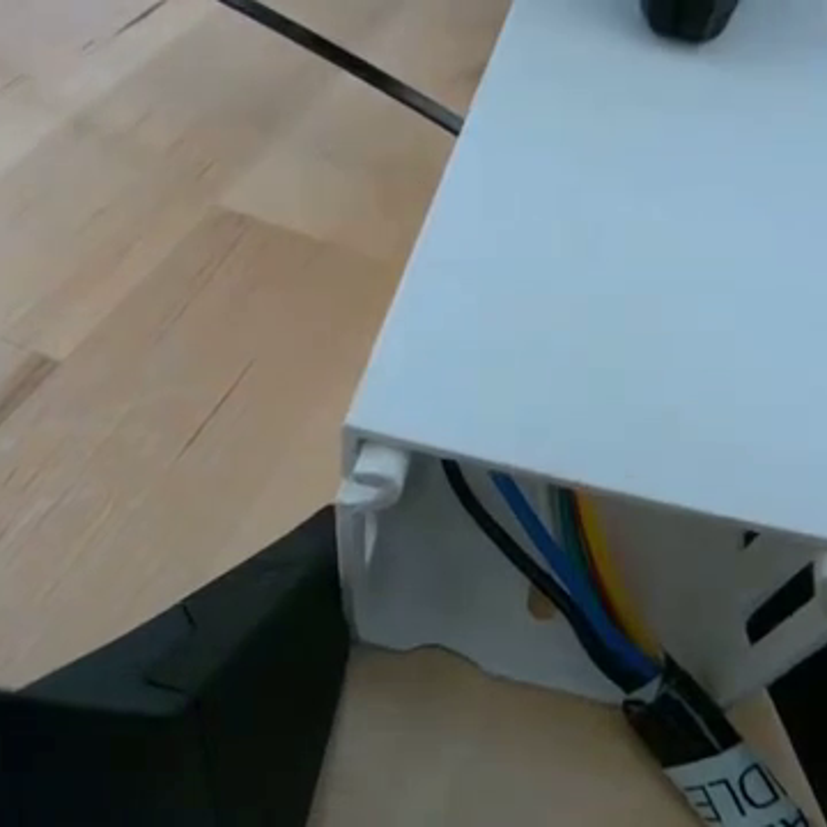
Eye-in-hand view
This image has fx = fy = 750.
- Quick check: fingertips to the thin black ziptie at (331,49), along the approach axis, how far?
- Along the tool axis, the thin black ziptie at (331,49) sits beyond the tool tip by 10.2 centimeters.
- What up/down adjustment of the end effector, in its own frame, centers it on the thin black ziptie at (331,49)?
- The up/down move of the end effector in its own frame that lines it up with the thin black ziptie at (331,49) is 7.8 centimeters up.
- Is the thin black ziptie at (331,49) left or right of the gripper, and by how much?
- For the fingers to line up with the thin black ziptie at (331,49), the hand should shift 4.7 centimeters to the left.
